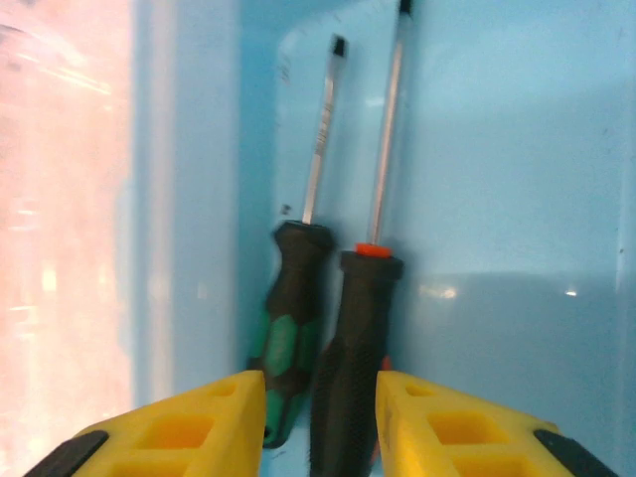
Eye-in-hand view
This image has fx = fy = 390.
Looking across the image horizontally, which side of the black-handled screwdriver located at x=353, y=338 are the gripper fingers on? left
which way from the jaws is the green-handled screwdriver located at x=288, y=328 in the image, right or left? left
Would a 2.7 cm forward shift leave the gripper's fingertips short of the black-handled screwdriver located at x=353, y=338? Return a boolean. True
